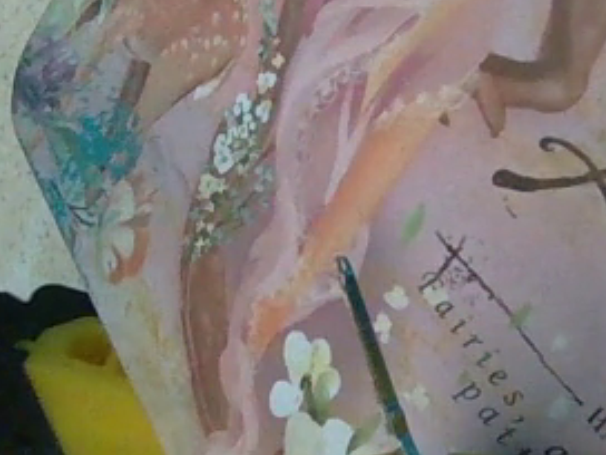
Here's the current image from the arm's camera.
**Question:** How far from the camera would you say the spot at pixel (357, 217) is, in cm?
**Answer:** 11

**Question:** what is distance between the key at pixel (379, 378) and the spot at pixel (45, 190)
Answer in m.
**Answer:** 0.09

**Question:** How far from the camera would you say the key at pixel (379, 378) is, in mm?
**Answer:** 105

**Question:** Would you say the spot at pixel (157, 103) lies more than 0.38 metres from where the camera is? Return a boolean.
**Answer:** false

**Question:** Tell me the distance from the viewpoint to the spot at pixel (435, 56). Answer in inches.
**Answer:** 4

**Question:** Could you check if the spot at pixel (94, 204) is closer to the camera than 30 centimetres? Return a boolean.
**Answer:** true

